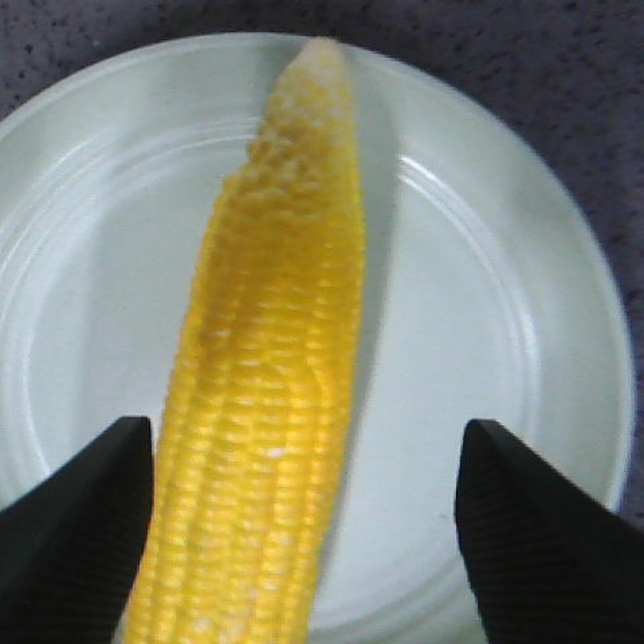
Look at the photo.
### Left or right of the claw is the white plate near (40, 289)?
Left

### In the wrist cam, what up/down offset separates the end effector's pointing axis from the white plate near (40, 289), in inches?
Up: 0.3 in

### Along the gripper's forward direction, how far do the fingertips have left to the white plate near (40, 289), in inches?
2.8 in

